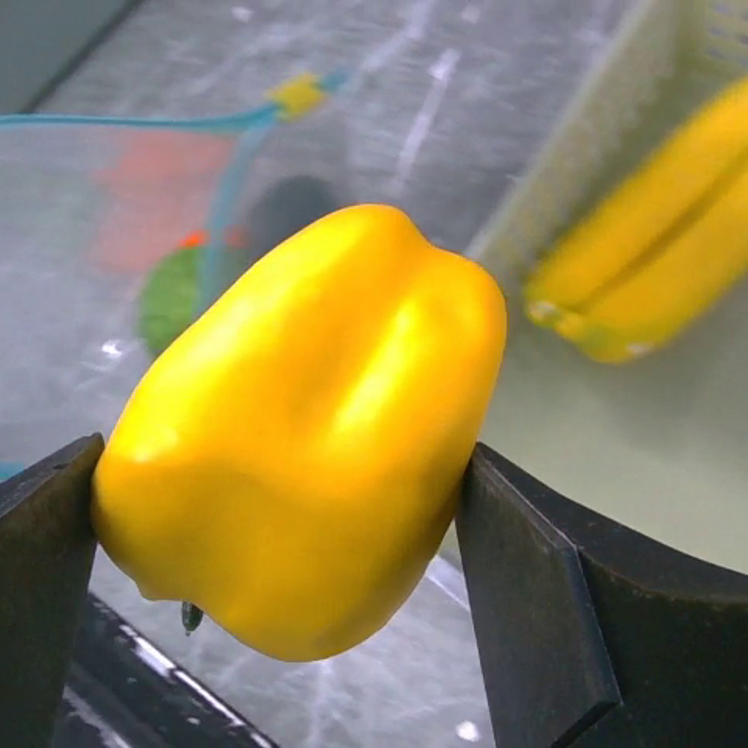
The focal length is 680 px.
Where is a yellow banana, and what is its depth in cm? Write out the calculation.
Pixel: (680, 172)
Edge pixels: (644, 164), (688, 211)
Span in the image = sqrt((688 - 644)^2 + (211 - 164)^2) = 64 px
True span: about 3.0 cm
Depth = focal length * true span / span in the image = 680 * 3.0 / 64 = 31.9 cm
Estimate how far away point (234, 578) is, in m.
0.121
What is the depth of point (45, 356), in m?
0.541
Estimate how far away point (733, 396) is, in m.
0.324
